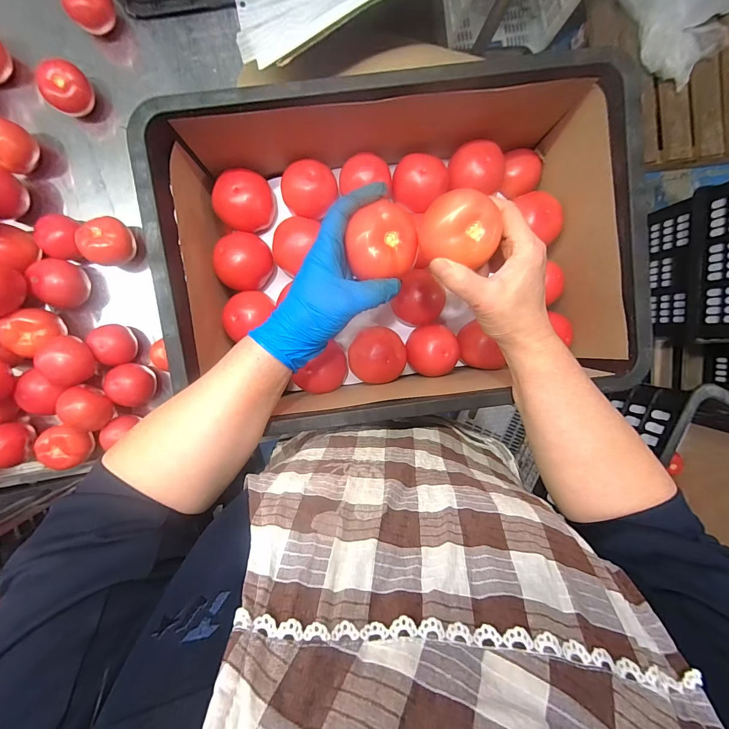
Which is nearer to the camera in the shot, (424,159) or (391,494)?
(391,494)

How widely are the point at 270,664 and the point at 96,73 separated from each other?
31.56 inches

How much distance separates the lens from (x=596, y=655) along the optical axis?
17.3 centimetres

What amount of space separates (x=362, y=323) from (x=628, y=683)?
0.394m

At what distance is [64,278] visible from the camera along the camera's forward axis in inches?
20.76

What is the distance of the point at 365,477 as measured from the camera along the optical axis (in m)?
0.279

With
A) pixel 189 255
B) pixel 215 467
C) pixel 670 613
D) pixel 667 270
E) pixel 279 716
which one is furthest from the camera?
pixel 667 270

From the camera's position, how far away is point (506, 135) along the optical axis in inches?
17.64

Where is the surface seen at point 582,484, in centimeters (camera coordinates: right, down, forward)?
(19.0, 10.4, 30.2)

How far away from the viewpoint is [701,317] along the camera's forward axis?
1176mm

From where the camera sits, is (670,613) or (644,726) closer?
(644,726)

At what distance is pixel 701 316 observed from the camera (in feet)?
3.861

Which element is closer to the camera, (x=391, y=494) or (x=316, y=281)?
(x=391, y=494)

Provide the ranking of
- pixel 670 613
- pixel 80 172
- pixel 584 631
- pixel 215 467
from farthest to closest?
pixel 80 172 > pixel 215 467 > pixel 670 613 > pixel 584 631

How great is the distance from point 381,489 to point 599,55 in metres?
0.451

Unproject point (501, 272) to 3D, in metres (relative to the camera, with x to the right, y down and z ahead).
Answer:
(0.115, -0.078, 0.292)

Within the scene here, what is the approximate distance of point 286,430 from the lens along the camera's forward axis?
1.161 ft

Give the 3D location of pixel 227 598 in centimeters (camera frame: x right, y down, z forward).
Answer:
(-7.5, 12.7, 18.9)

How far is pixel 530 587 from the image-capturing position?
200 mm

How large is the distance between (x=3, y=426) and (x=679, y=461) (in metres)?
1.394

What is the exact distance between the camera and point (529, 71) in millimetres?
338

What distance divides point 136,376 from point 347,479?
0.447 m

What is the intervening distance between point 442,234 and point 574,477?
0.239 m
